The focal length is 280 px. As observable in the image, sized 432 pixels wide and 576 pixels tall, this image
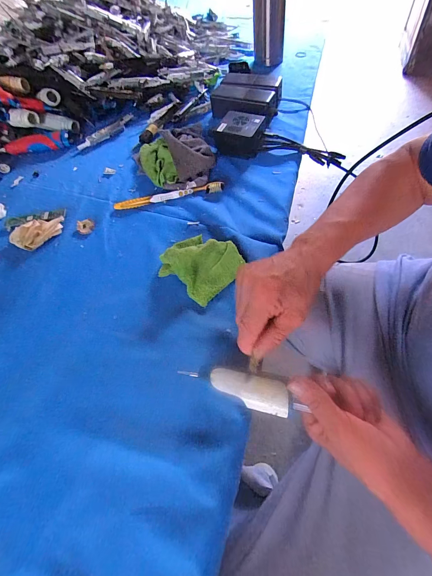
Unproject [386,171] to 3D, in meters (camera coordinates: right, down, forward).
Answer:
(0.217, -0.151, 0.323)

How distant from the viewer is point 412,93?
1.525 meters

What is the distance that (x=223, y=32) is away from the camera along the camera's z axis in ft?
2.437

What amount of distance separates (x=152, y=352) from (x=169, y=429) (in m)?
0.081

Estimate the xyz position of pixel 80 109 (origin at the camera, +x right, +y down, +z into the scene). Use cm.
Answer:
(-29.4, -39.6, 58.7)

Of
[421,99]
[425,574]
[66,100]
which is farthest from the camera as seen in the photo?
[421,99]

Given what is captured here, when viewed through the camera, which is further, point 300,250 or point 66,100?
point 66,100

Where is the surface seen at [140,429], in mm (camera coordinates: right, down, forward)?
(-74, 135, 319)

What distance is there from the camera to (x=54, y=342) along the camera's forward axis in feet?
1.237

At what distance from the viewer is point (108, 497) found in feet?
0.988

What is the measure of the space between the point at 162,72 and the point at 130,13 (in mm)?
263

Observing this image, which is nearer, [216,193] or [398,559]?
[398,559]

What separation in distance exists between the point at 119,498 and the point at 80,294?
0.233 m

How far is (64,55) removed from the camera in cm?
54.6

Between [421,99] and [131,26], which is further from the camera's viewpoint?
[421,99]

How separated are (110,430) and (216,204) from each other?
321 millimetres

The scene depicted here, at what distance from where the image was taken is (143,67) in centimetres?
57.5

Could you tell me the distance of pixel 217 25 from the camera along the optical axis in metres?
0.759

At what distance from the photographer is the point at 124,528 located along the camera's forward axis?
291 mm

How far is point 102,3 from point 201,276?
2.647 feet

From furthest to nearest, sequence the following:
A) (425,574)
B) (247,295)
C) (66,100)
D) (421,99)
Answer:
(421,99) → (66,100) → (425,574) → (247,295)

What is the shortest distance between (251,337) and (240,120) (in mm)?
399

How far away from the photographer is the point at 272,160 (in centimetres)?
48.5
